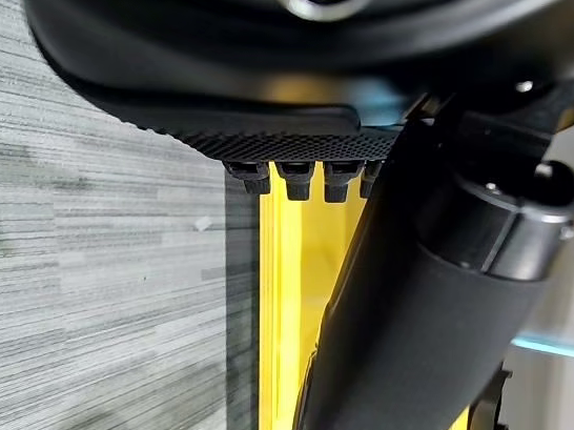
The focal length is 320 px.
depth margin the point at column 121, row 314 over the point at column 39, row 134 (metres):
0.099
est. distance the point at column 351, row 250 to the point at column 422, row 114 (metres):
0.032
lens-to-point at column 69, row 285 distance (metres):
0.599
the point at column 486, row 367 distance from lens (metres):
0.061
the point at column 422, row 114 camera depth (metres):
0.058
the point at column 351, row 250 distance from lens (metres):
0.071
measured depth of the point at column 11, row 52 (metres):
0.531
